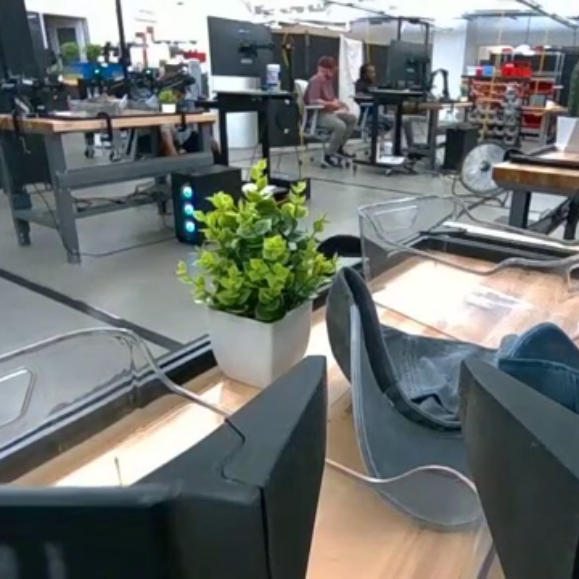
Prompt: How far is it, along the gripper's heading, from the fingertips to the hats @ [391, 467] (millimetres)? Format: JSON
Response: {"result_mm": 177}

